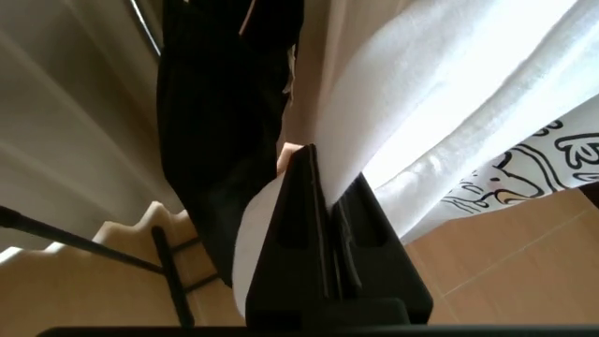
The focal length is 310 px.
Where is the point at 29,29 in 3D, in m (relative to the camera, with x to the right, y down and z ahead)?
(-0.433, -0.225, 0.487)

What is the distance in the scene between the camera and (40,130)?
654mm

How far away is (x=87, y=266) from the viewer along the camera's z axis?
45.85 inches

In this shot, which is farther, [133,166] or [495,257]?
[495,257]

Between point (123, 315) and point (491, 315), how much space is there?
1351 millimetres

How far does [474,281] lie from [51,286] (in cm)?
161.1

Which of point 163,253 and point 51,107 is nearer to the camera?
point 51,107

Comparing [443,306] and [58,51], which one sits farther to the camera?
[443,306]

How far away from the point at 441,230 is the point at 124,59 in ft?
4.044

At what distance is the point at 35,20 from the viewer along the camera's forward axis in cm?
47.9

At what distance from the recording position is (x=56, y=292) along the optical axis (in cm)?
112.0

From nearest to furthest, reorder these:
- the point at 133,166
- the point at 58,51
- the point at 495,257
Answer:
the point at 58,51 → the point at 133,166 → the point at 495,257

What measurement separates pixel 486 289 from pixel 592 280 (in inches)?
15.96

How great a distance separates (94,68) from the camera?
0.594 metres

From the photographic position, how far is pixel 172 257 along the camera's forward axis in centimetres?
120.4

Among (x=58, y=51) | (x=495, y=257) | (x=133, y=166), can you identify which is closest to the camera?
(x=58, y=51)

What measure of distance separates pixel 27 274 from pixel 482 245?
1.785 m

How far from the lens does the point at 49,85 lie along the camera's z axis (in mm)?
574

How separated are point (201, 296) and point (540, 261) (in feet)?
4.353

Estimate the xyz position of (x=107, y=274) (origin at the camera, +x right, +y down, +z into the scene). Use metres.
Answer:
(-0.729, 0.408, 1.151)

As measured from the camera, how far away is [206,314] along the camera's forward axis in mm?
1116

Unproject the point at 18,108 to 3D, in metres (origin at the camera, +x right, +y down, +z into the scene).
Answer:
(-0.549, -0.119, 0.591)

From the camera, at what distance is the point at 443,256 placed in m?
1.201
